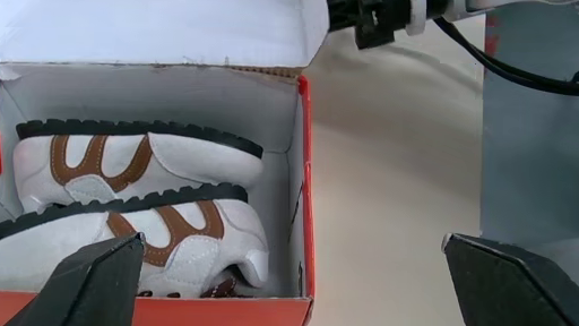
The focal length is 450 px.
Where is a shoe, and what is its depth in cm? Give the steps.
Pixel: (71, 161)
Opposite edges: (13, 168), (252, 141)
Size in pixels = √((252 − 13)² + (168 − 141)²) = 241 px
True size ≈ 14.3 cm
Depth = focal length × true size / size in pixels = 450 × 14.3 / 241 = 26.7 cm
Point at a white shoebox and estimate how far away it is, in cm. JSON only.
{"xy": [184, 45], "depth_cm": 26.3}
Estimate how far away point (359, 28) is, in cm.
31.5
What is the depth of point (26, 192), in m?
0.263
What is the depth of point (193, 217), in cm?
23.6
